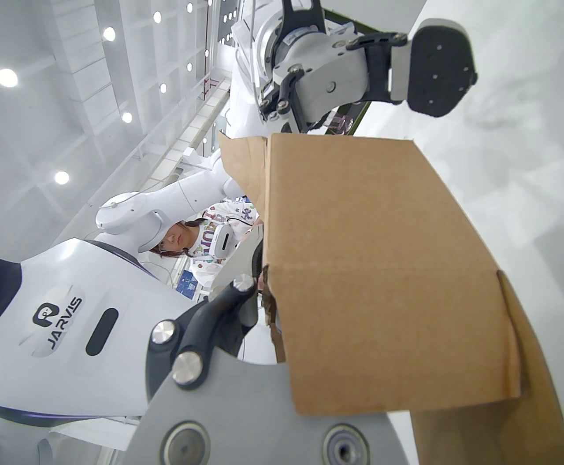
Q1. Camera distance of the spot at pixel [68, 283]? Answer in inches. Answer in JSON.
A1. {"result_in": 12.0}

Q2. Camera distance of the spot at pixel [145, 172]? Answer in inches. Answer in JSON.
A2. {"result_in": 206.8}

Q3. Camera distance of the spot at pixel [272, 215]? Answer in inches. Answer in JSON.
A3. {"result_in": 2.9}

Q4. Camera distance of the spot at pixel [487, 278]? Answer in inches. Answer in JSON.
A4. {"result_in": 2.3}

